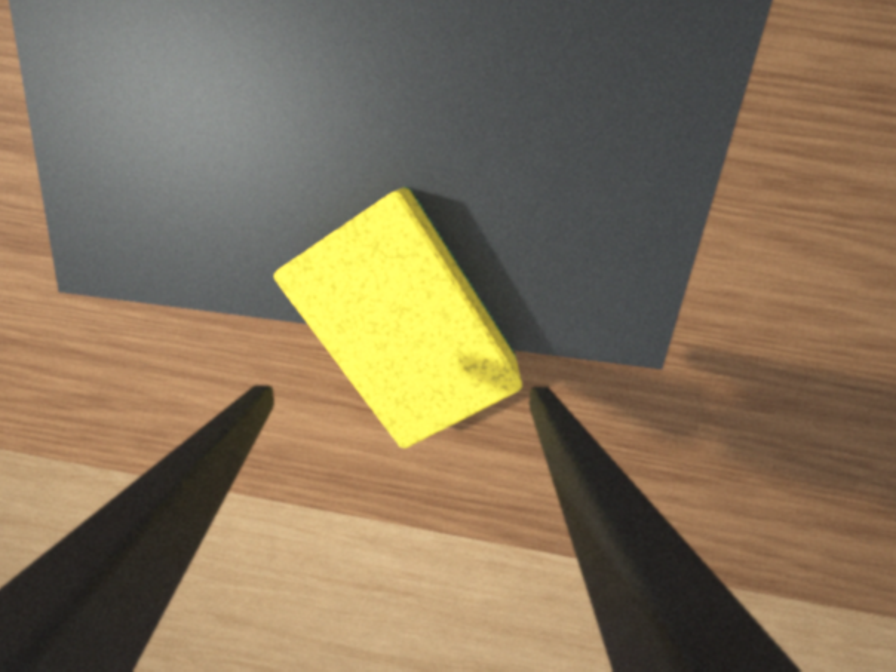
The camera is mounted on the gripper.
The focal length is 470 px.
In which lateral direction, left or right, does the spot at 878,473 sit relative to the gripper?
Right!
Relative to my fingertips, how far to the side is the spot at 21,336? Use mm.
Around 241 mm to the left.
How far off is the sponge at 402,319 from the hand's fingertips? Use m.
roughly 0.08 m
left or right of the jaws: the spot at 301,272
That's left.
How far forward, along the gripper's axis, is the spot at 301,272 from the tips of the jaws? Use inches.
Roughly 3 in.
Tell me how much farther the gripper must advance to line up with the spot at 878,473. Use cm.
Roughly 9 cm.
